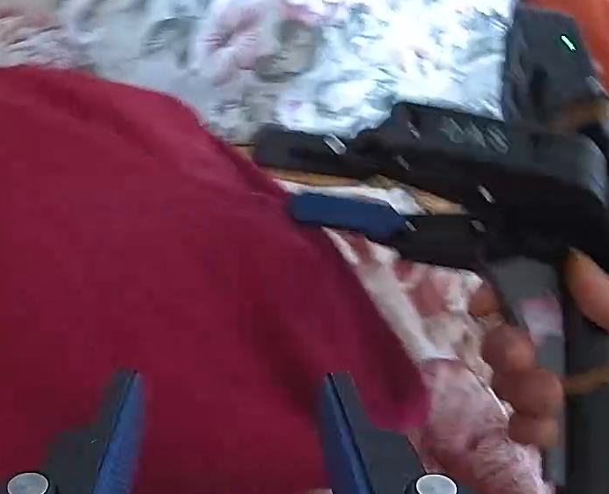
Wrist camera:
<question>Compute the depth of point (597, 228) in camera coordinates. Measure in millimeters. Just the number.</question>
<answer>164</answer>
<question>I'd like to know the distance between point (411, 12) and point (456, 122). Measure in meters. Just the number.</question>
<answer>0.317</answer>
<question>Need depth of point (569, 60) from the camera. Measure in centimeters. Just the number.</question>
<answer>20.0</answer>
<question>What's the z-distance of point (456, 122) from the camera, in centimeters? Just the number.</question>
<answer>16.6</answer>
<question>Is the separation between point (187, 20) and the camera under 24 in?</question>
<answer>yes</answer>
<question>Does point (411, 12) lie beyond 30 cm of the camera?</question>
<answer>yes</answer>
